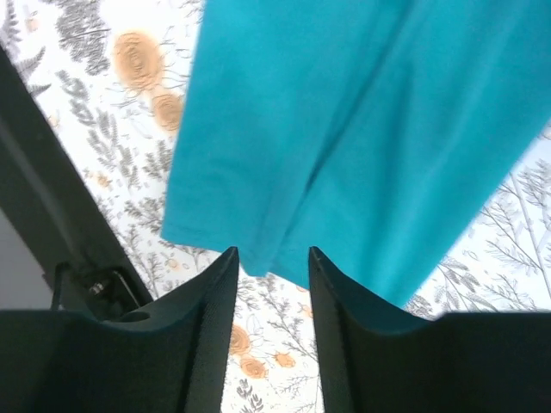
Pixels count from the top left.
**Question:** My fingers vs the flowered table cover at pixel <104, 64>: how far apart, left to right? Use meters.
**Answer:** Left 0.129 m.

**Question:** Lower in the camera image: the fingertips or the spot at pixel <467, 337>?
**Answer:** The spot at pixel <467, 337>.

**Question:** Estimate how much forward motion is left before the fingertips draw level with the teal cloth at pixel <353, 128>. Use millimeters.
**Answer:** Around 103 mm.

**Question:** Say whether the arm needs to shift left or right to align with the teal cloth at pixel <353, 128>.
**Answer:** Right.

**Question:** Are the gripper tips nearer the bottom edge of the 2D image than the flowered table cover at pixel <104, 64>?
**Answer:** Yes.

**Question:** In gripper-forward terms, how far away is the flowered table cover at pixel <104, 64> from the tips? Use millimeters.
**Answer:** Around 165 mm.

